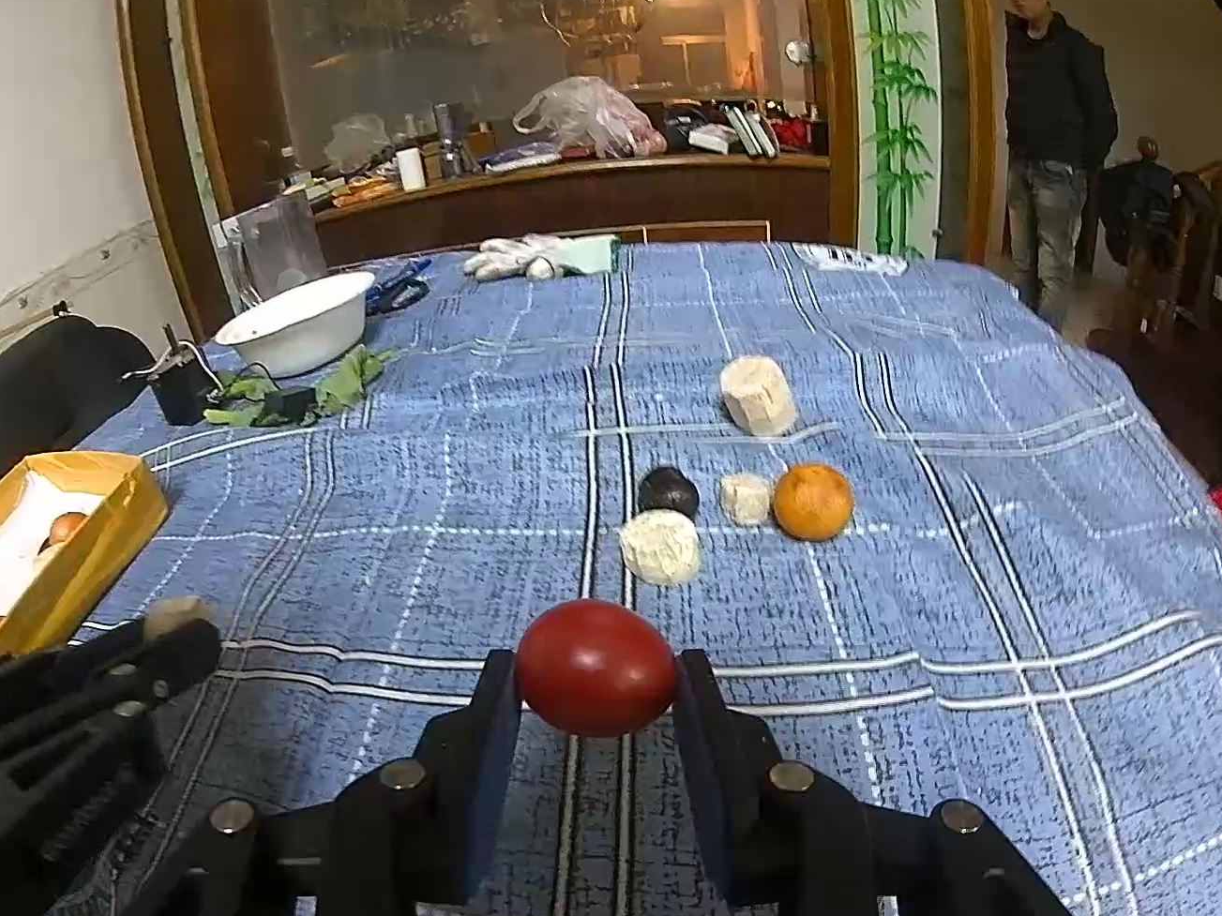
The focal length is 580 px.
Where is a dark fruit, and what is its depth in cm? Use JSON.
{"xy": [668, 491], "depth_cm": 22.7}
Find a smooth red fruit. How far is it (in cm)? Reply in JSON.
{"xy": [597, 667], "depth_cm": 10.4}
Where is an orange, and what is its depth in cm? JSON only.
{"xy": [813, 501], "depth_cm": 20.5}
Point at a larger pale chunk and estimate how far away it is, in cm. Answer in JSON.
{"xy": [757, 395], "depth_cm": 26.2}
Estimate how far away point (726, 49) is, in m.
0.73
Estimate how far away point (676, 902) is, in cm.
12.1
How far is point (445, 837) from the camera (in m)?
0.07
